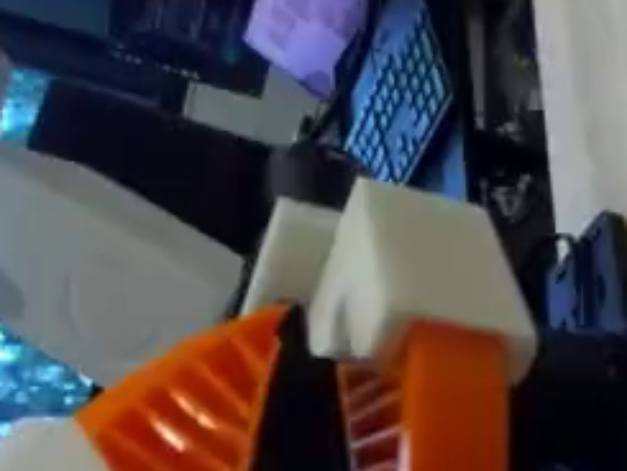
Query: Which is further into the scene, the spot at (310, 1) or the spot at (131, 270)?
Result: spot at (310, 1)
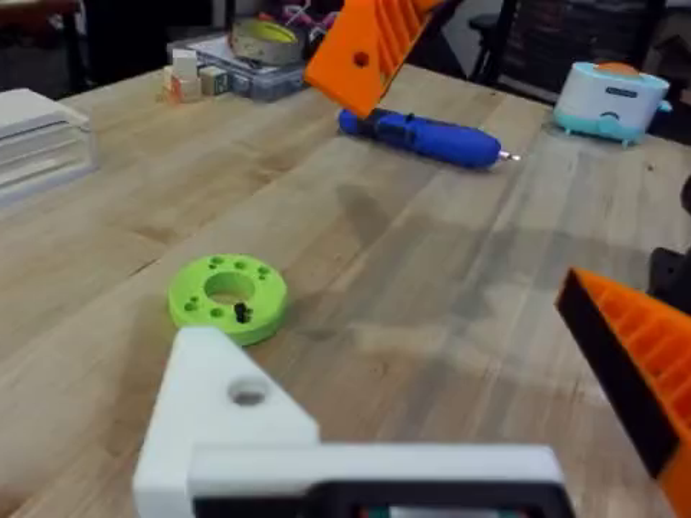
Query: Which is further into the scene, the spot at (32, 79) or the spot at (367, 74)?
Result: spot at (32, 79)
